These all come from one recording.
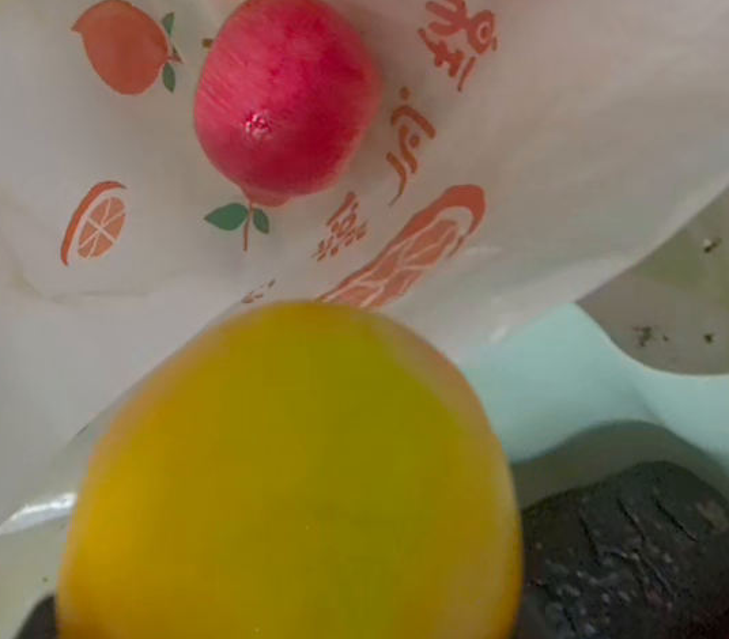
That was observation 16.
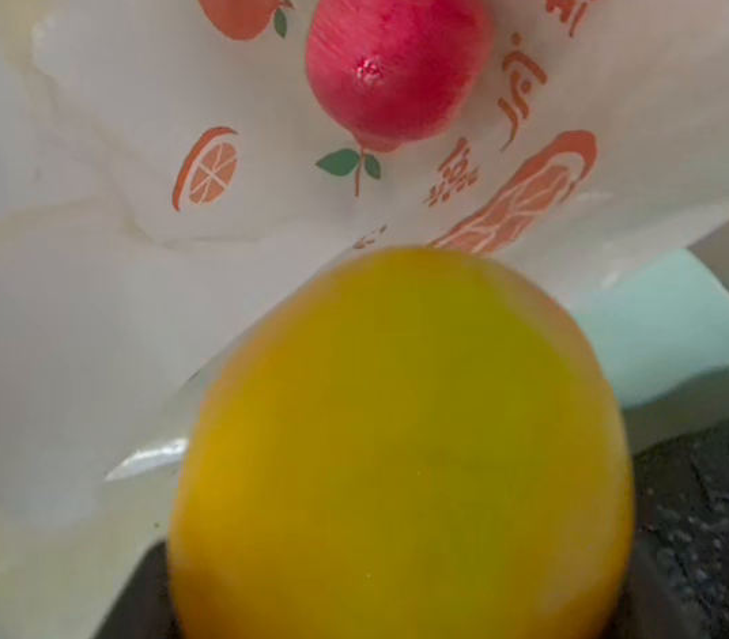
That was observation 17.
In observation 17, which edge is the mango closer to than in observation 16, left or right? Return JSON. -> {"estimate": "right"}
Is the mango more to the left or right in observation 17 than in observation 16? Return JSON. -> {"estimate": "right"}
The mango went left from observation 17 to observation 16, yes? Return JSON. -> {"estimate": "yes"}
